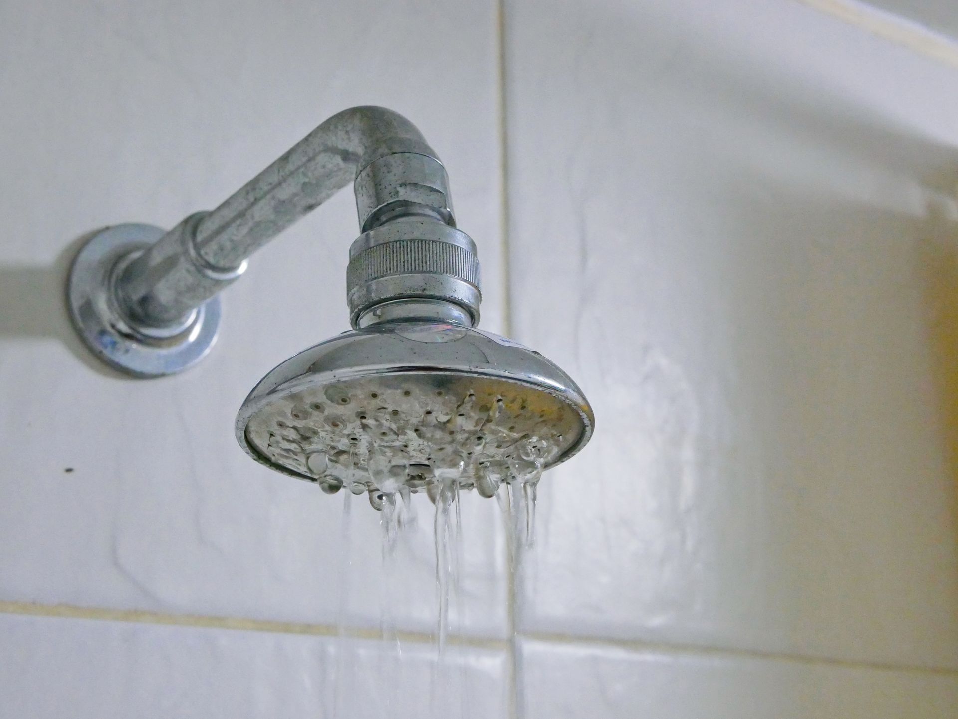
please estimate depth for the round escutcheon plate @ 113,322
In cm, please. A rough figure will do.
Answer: 56 centimetres
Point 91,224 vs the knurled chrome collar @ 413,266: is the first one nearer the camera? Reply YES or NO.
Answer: NO
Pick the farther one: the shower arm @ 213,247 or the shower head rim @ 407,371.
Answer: The shower arm
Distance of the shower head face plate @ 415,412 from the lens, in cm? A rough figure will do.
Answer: 41 centimetres
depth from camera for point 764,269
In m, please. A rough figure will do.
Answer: 0.76 metres
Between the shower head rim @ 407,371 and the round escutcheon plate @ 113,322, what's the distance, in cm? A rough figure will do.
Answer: 19 centimetres
